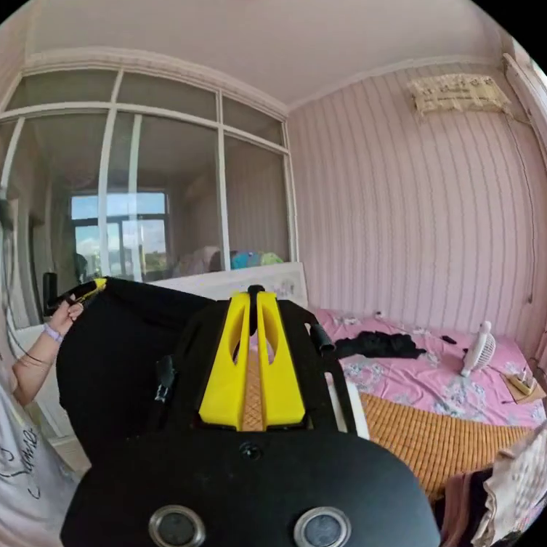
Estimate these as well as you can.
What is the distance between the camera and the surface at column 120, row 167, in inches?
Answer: Looks like 44.0 in.
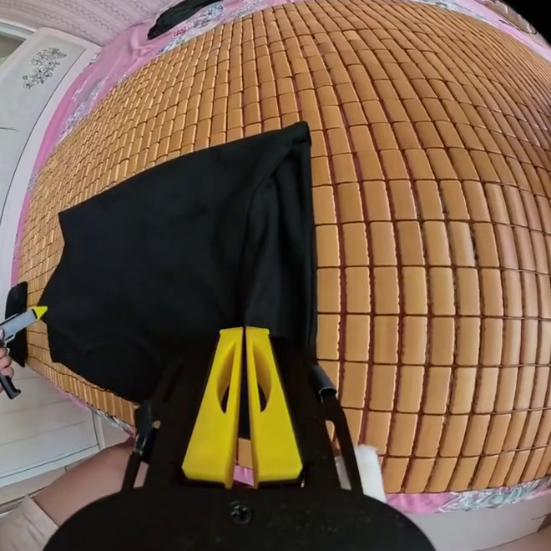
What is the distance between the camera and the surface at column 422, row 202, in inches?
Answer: Looks like 7.9 in.
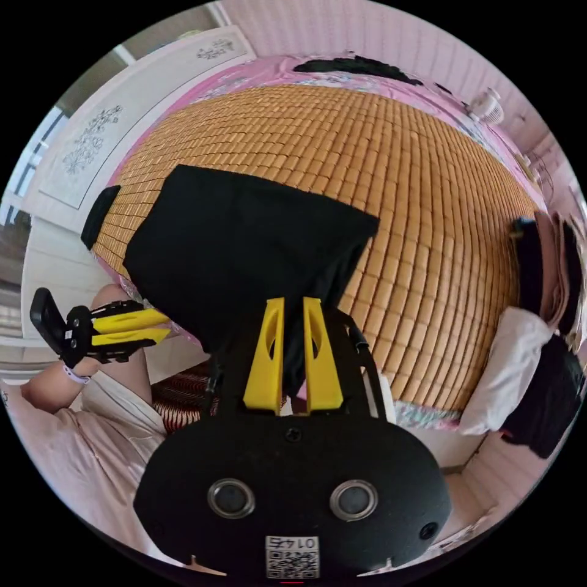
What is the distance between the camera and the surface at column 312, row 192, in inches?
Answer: Looks like 9.9 in.
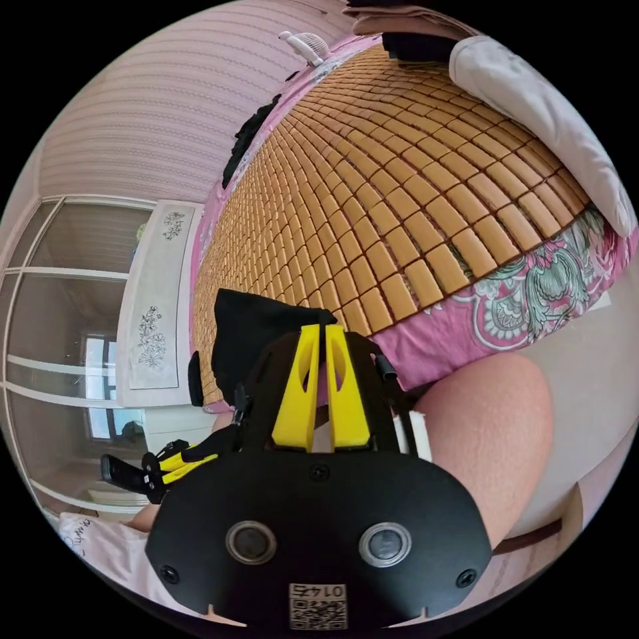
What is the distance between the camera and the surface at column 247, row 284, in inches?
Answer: Looks like 18.5 in.
